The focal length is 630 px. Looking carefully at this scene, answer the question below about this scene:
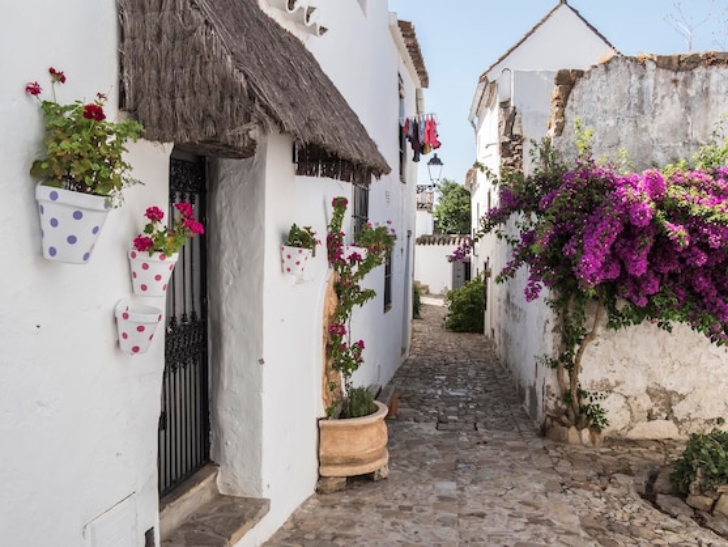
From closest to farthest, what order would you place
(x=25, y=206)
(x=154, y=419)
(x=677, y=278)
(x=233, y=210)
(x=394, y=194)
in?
(x=25, y=206) → (x=154, y=419) → (x=233, y=210) → (x=677, y=278) → (x=394, y=194)

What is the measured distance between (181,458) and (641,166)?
647cm

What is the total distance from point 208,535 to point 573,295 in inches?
203

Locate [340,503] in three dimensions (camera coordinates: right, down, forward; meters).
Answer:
(-0.22, 2.11, 5.80)

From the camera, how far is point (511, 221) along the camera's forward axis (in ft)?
36.3

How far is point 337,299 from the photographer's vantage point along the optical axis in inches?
262

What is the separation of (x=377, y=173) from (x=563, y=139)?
3.67m

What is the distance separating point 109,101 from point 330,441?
4.02 meters

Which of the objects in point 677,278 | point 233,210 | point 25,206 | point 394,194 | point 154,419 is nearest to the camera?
point 25,206

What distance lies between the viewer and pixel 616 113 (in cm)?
796

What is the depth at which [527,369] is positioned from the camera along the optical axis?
948cm

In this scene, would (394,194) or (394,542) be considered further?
(394,194)

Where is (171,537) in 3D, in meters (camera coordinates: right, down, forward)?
(-1.24, 1.70, 4.09)

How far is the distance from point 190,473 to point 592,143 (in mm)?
6253

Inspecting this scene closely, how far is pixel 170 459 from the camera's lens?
4437mm

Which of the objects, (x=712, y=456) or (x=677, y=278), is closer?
(x=712, y=456)

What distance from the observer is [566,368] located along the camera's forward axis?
7.79 meters

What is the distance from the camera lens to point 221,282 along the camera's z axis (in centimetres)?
486

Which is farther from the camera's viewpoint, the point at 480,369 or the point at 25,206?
the point at 480,369

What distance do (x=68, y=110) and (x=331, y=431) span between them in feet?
13.9

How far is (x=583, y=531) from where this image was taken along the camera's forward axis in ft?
17.4

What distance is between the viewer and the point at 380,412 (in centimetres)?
645

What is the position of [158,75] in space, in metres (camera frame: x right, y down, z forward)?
(-1.02, -0.98, 3.15)
